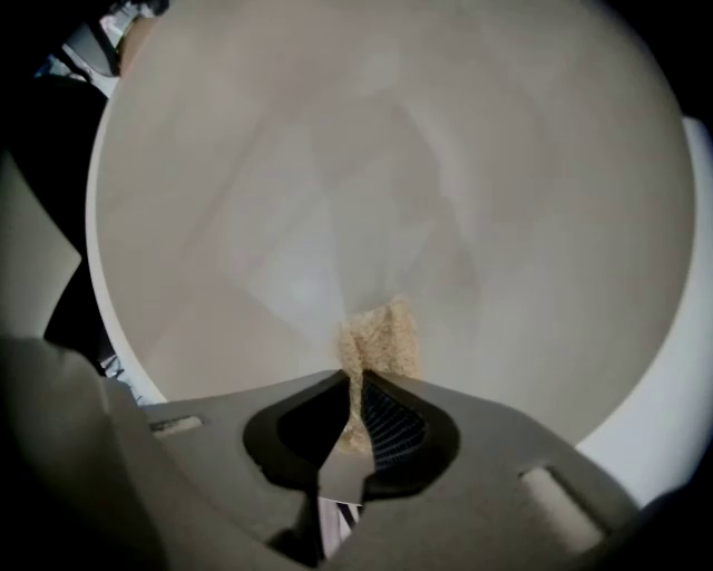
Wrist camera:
The estimated depth of the point at (447, 223) from the camera is 0.08 meters.
From the point at (343, 289) to the point at (447, 223) it is 0.07 meters.
The estimated depth of the point at (343, 289) from the camera is 0.10 meters.
